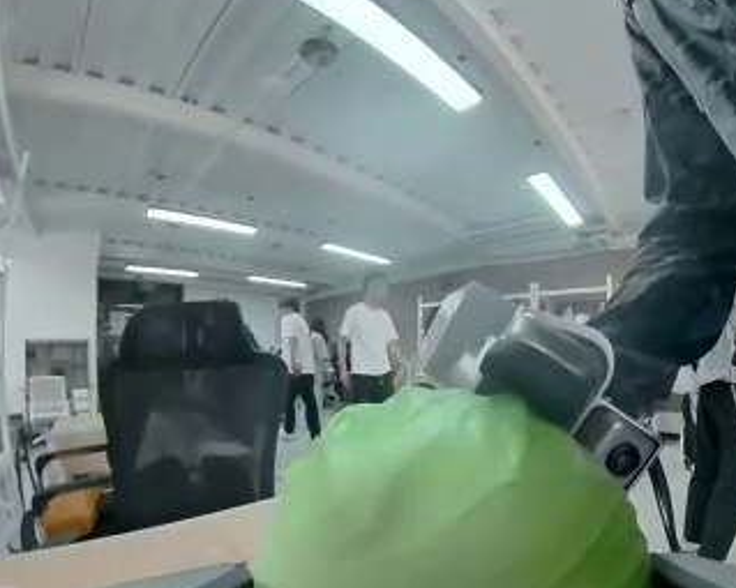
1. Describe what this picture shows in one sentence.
A wide-angle view of a bright office-like room shows a rounded green object in the foreground, a black mesh chair at a table on the left, a dark-sleeved arm on the right, and people standing in the background.
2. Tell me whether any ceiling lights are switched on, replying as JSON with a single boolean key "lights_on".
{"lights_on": true}
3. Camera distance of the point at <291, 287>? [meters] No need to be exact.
5.7m.
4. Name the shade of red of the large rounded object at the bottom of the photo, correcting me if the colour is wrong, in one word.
Green
